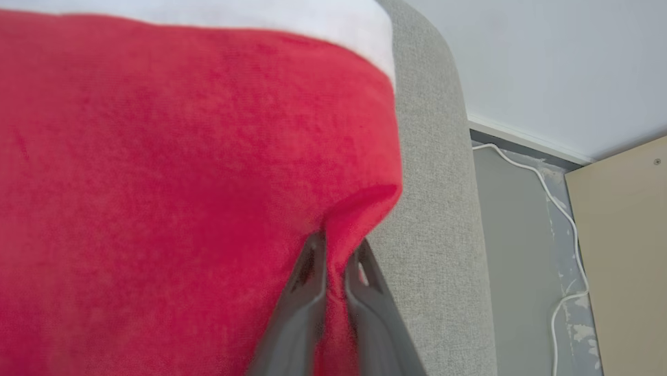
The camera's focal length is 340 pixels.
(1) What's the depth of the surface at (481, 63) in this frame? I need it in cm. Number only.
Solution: 56.4
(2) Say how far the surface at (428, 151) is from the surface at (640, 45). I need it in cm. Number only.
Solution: 52.2
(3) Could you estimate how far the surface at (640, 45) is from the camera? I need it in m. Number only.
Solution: 0.512
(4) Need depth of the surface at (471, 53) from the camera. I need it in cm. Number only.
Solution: 54.2
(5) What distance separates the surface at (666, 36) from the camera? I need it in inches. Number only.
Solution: 19.5
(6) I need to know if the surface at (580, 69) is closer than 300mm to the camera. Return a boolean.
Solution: False
